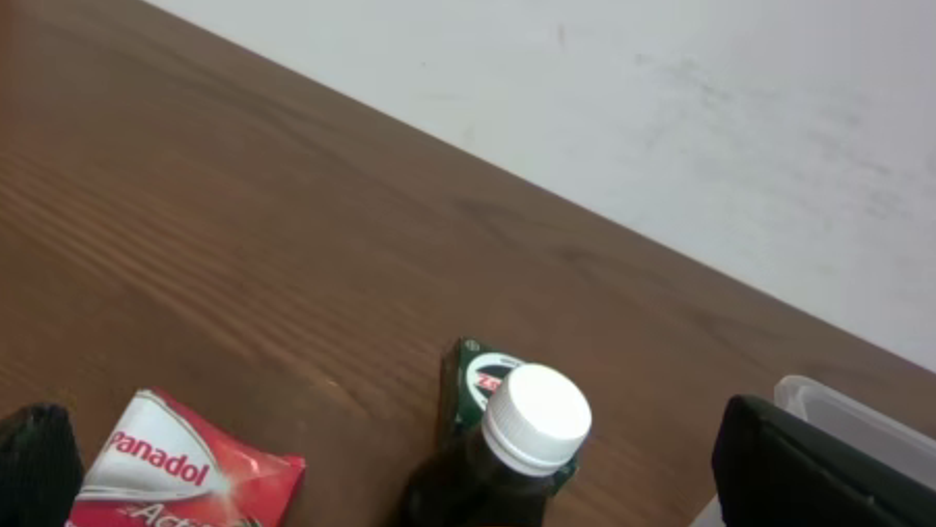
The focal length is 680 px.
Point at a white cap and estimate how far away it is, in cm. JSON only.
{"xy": [538, 415], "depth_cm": 20.4}
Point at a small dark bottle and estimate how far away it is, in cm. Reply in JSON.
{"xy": [465, 519], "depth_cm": 21.7}
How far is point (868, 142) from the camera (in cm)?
52.3
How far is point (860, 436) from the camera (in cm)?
29.4
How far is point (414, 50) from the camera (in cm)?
60.1
